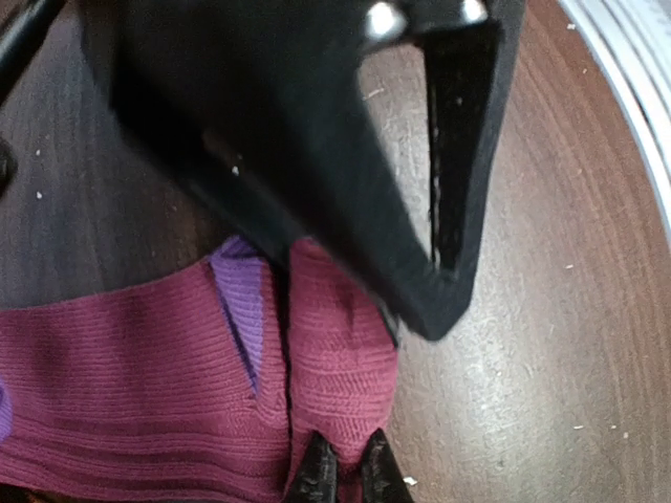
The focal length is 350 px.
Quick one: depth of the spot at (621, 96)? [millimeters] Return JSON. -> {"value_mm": 132}
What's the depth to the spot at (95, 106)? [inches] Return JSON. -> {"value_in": 4.5}
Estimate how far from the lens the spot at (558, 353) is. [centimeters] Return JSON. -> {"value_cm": 11.3}
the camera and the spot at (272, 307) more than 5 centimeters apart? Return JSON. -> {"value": true}
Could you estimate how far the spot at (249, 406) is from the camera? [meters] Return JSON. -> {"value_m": 0.097}
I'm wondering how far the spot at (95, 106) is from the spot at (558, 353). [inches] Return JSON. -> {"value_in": 8.3}
